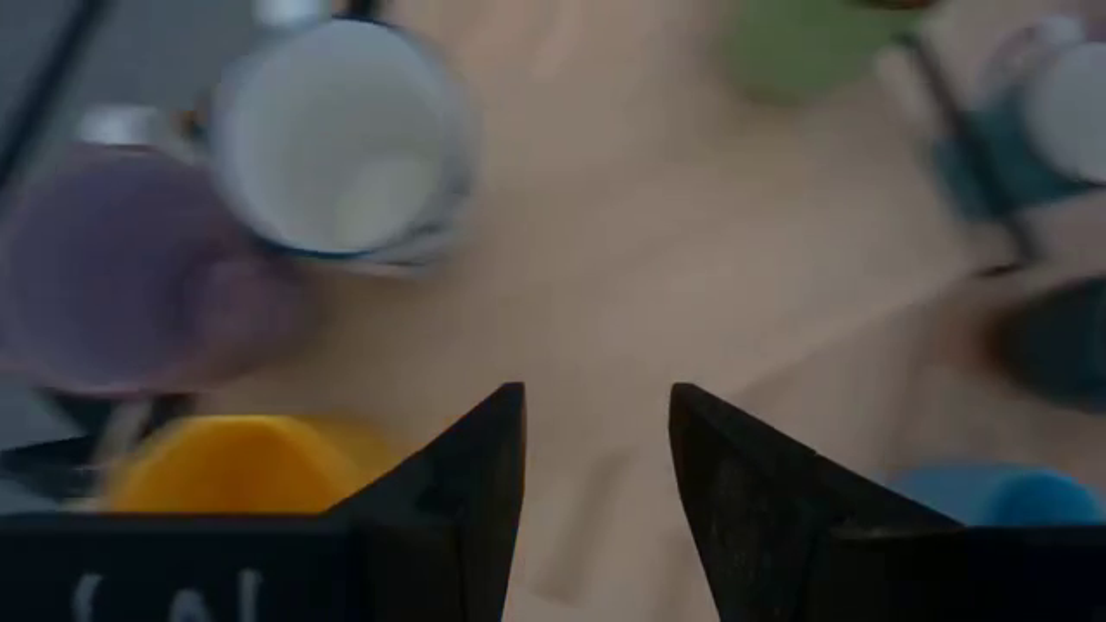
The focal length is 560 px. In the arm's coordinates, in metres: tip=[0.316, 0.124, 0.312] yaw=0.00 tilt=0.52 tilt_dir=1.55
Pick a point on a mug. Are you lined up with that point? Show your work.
Mug: at (336, 154)
Spot straight below the gripper: (573, 412)
Gap right in the image ≈ -0.082 m
Gap up in the image ≈ 0.083 m
Image right, in the arm's axes = (cos(yaw), sin(yaw)) = (cos(0.00), sin(0.00)) = (1.000, 0.000)
Image up, in the arm's axes = (-sin(yaw), cos(yaw)) = (0.000, 1.000)
Move = gap right × image right + gap up × image up = -0.082 × (1.000, 0.000) + 0.083 × (0.000, 1.000) = (-0.082, 0.083) m
New position = tip + move = (0.316, 0.124) + (-0.082, 0.083) = (0.234, 0.207) m
Length of the move = √((-0.082)² + 0.083²) = 0.117 m
Lined up (within 0.02 m)? 0.117 ≥ 0.02, so no
